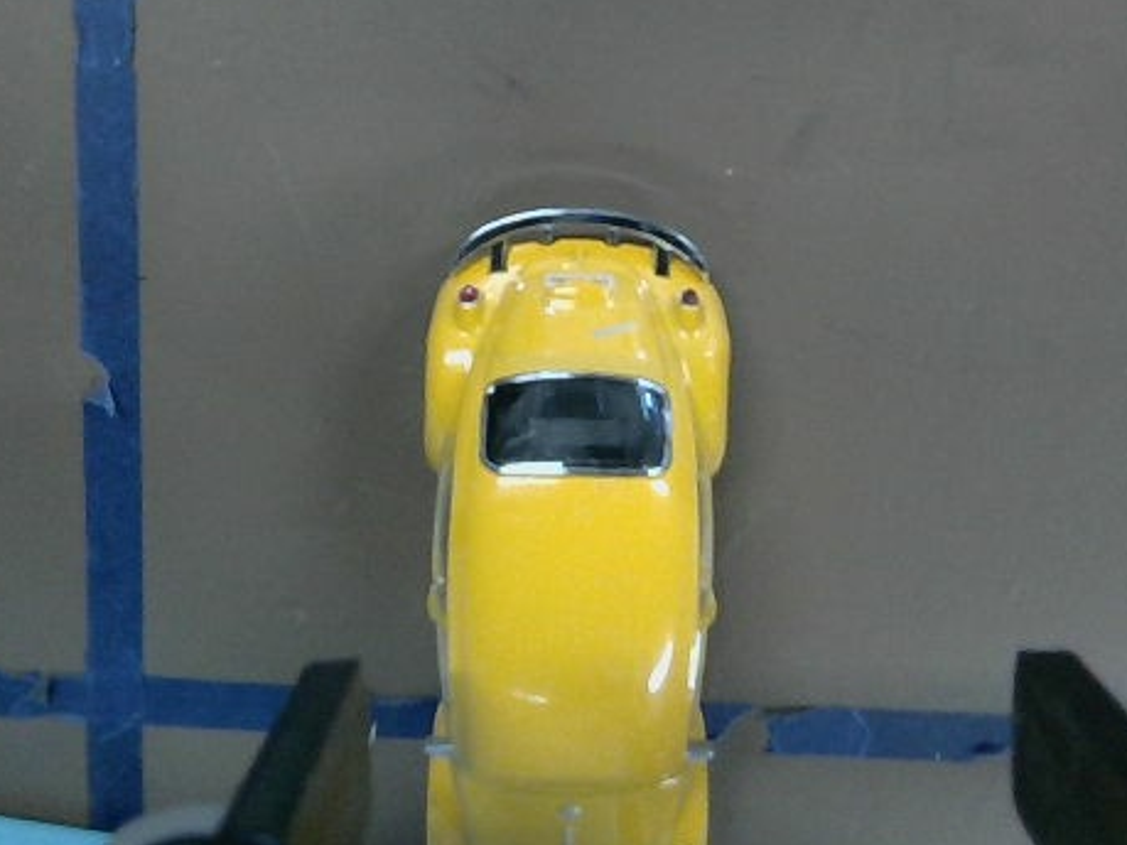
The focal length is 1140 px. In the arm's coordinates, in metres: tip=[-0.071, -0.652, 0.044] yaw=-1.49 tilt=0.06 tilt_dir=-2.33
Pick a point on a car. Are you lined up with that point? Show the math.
Car: pixel (580, 340)
Spot straight below the gripper: (681, 682)
Offset right in the picture: about -0.013 m
Offset up in the picture: about 0.047 m
Picture right, in the arm's axes = (cos(yaw), sin(yaw)) = (cos(-1.49), sin(-1.49)) = (0.081, -0.997)
Picture up, in the arm's axes = (-sin(yaw), cos(yaw)) = (0.997, 0.081)
Move = offset right * picture right + offset up * picture up = -0.013 * (0.081, -0.997) + 0.047 * (0.997, 0.081) = (0.046, 0.017) m
Goal = tip + move = (-0.071, -0.652) + (0.046, 0.017) = (-0.025, -0.635) m
Length of the move = sqrt(0.046^2 + 0.017^2) = 0.049 m
Lined up (within 0.02 m)? 0.049 >= 0.02, so no
